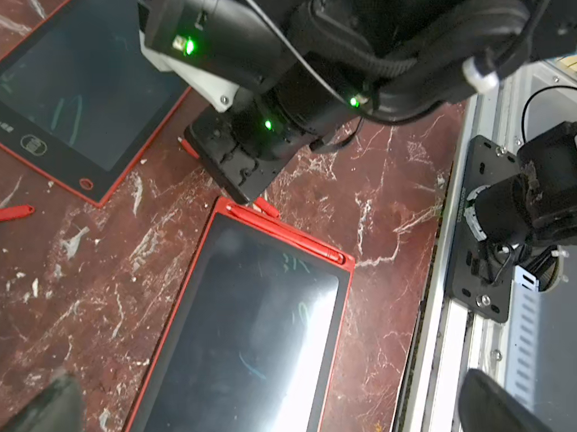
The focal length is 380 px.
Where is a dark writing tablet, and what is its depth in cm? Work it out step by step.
Position in the image: (223, 425)
Edges: (157, 350), (320, 415)
Span in the image = sqrt((320 - 157)^2 + (415 - 350)^2) = 175 px
Physical span: about 14.2 cm
Distance = focal length * physical span / span in the image = 380 * 14.2 / 175 = 30.8 cm
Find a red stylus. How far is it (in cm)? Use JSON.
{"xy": [12, 213], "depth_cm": 29.7}
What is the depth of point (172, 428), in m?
0.279
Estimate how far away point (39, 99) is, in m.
0.332
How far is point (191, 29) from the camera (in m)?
0.155
